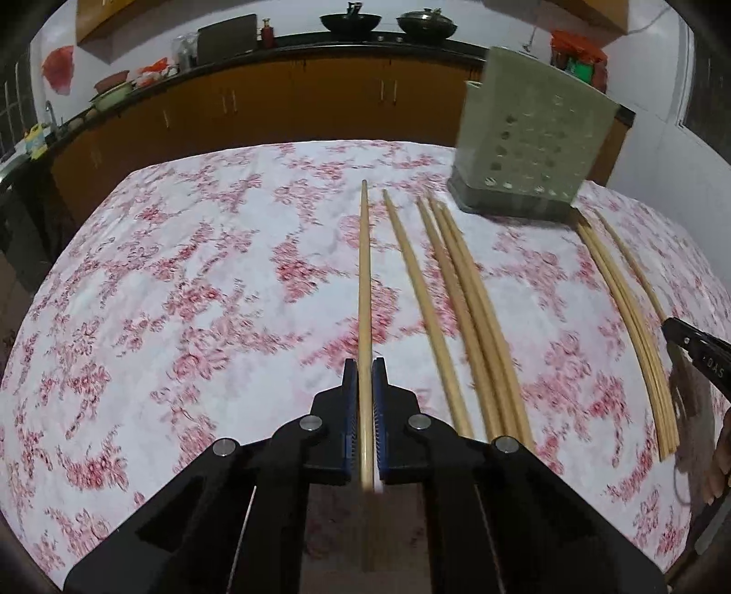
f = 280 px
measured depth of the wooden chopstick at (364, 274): 17 cm
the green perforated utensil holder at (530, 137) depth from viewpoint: 17 cm
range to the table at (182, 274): 17 cm
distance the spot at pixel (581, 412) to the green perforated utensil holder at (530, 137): 20 cm
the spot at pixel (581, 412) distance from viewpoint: 12 cm
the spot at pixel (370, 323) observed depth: 15 cm
